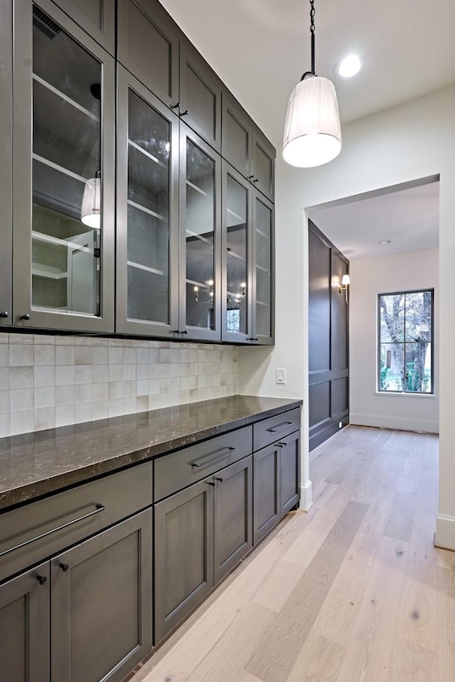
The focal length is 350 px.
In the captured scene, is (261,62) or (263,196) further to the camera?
(263,196)

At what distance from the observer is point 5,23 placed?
1202 millimetres

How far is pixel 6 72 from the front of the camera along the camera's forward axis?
1.20 metres

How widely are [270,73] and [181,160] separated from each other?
3.01 ft

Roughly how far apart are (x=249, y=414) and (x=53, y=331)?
1154 millimetres

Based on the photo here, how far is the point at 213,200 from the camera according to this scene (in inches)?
88.6

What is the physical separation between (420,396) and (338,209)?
133 inches

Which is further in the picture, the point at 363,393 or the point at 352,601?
the point at 363,393

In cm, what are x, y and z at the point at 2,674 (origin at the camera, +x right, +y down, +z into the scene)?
(-58, 87, 86)

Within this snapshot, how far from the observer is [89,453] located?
1.22m

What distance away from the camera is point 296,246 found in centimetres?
291

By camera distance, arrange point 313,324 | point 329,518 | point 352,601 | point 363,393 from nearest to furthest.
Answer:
point 352,601, point 329,518, point 313,324, point 363,393

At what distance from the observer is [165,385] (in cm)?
233

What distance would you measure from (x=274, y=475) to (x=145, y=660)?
1.22 metres

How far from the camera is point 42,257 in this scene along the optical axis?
131cm

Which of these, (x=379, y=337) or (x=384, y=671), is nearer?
(x=384, y=671)

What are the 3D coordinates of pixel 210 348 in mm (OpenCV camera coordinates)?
(-132, 70, 2770)

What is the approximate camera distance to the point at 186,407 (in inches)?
92.3

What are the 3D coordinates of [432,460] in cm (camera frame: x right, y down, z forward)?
(241, 141, 395)

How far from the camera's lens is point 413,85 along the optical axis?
2.35 metres

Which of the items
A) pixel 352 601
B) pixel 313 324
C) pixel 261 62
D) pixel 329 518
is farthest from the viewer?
pixel 313 324

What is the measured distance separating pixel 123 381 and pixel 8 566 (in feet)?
3.94

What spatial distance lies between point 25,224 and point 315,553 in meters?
2.34
